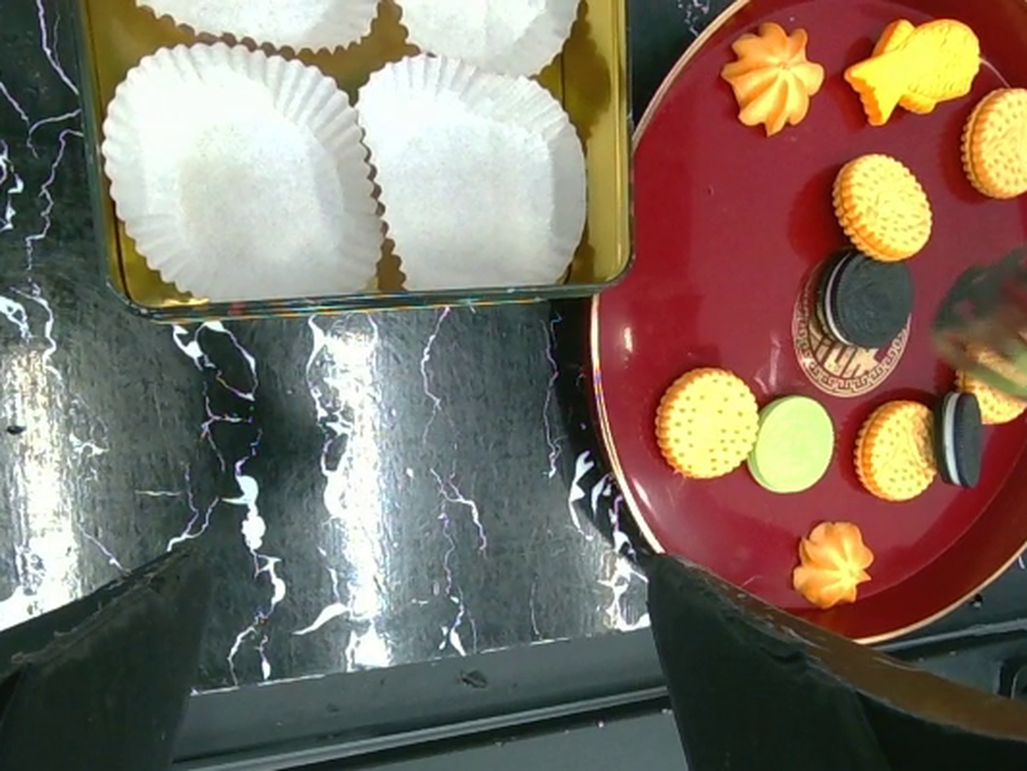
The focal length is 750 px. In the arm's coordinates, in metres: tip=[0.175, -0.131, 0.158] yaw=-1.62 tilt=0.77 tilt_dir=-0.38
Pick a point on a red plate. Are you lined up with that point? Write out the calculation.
Red plate: at (737, 226)
Spot straight below the gripper: (317, 463)
Gap right in the image: about 0.182 m
Gap up in the image: about 0.101 m
Image right, in the arm's axes = (cos(yaw), sin(yaw)) = (cos(-1.62), sin(-1.62)) = (-0.049, -0.999)
Image up, in the arm's axes = (-sin(yaw), cos(yaw)) = (0.999, -0.049)
Move = gap right * image right + gap up * image up = 0.182 * (-0.049, -0.999) + 0.101 * (0.999, -0.049) = (0.092, -0.187) m
Goal = tip + move = (0.175, -0.131) + (0.092, -0.187) = (0.267, -0.318) m
Distance to move = sqrt(0.092^2 + (-0.187)^2) = 0.208 m
Lined up (within 0.02 m)? 0.208 >= 0.02, so no
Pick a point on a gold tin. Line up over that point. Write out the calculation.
Gold tin: at (586, 78)
Spot straight below the gripper: (317, 463)
Gap right in the image: about 0.095 m
Gap up in the image: about 0.144 m
Image right, in the arm's axes = (cos(yaw), sin(yaw)) = (cos(-1.62), sin(-1.62)) = (-0.049, -0.999)
Image up, in the arm's axes = (-sin(yaw), cos(yaw)) = (0.999, -0.049)
Move = gap right * image right + gap up * image up = 0.095 * (-0.049, -0.999) + 0.144 * (0.999, -0.049) = (0.139, -0.102) m
Goal = tip + move = (0.175, -0.131) + (0.139, -0.102) = (0.314, -0.233) m
Distance to move = sqrt(0.139^2 + (-0.102)^2) = 0.172 m
Lined up before moving (within 0.02 m)? 0.172 >= 0.02, so no
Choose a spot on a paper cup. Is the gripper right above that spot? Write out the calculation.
Paper cup: at (236, 155)
Spot straight below the gripper: (317, 463)
Gap right in the image: about -0.029 m
Gap up in the image: about 0.110 m
Image right, in the arm's axes = (cos(yaw), sin(yaw)) = (cos(-1.62), sin(-1.62)) = (-0.049, -0.999)
Image up, in the arm's axes = (-sin(yaw), cos(yaw)) = (0.999, -0.049)
Move = gap right * image right + gap up * image up = -0.029 * (-0.049, -0.999) + 0.110 * (0.999, -0.049) = (0.111, 0.024) m
Goal = tip + move = (0.175, -0.131) + (0.111, 0.024) = (0.286, -0.107) m
Distance to move = sqrt(0.111^2 + 0.024^2) = 0.114 m
Lined up (within 0.02 m)? 0.114 >= 0.02, so no
